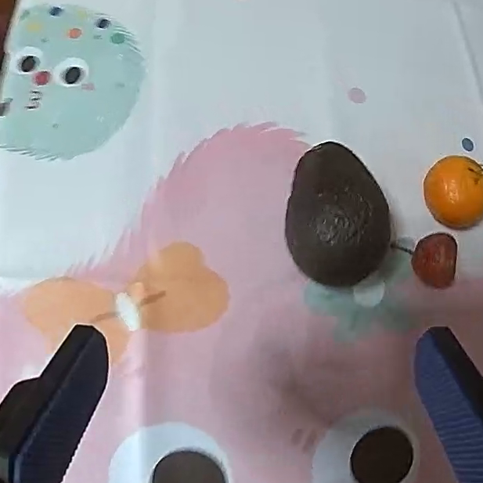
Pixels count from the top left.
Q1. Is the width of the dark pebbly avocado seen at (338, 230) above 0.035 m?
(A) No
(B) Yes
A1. B

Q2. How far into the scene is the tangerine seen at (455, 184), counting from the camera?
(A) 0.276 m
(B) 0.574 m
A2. A

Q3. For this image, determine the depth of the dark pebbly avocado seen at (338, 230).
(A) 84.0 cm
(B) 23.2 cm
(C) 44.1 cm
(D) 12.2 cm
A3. B

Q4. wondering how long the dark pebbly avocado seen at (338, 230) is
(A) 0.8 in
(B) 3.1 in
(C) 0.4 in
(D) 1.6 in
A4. B

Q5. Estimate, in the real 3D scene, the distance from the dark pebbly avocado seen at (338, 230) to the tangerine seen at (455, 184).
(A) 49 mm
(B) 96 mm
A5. B

